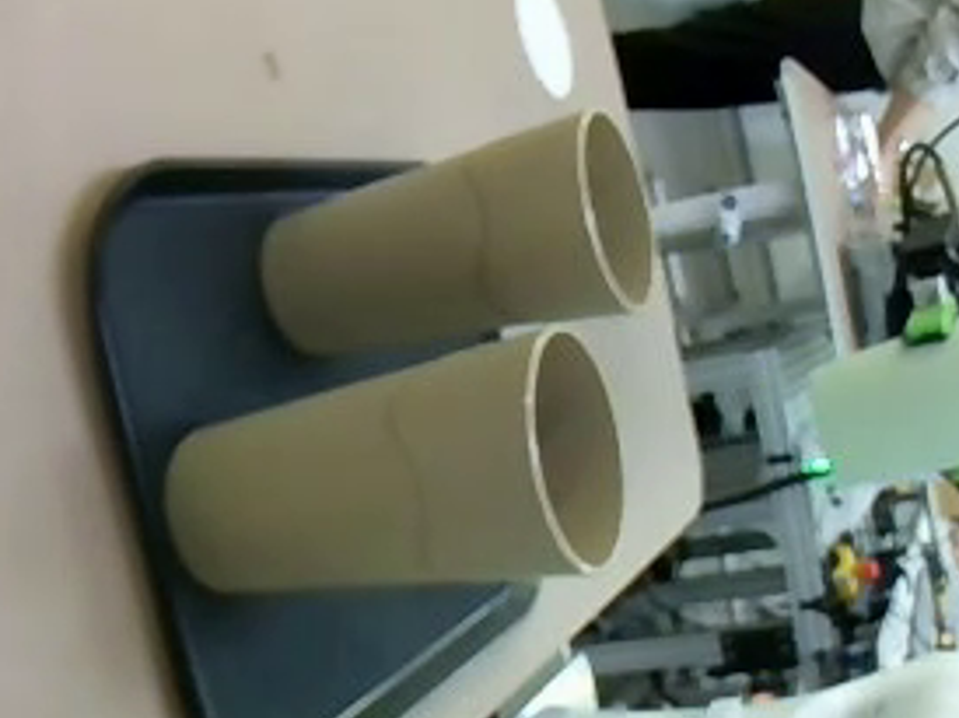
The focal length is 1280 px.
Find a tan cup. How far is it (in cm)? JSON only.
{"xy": [526, 229], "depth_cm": 48.2}
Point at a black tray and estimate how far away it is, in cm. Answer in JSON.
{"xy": [292, 677], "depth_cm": 53.3}
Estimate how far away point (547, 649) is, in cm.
77.7
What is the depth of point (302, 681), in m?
0.54
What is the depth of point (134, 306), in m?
0.47
